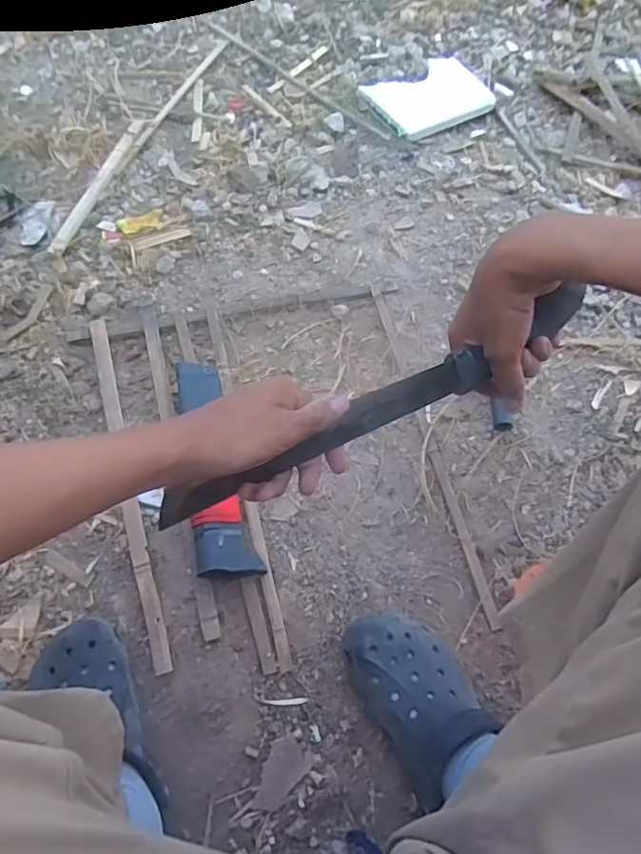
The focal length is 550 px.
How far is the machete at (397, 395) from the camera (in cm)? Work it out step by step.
Endpoints: (160, 523), (580, 307)
Real span ~ 37.9 cm
Span in the image = sqrt((580 - 160)**2 + (523 - 307)**2) = 472 px
Distance = focal length * real span / span in the image = 550 * 37.9 / 472 = 44.2 cm
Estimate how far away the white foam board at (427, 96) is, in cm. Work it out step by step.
Endpoints: (358, 87), (495, 105)
Real span ~ 26.8 cm
Span in the image = sqrt((495 - 358)**2 + (105 - 87)**2) = 138 px
Distance = focal length * real span / span in the image = 550 * 26.8 / 138 = 106.8 cm
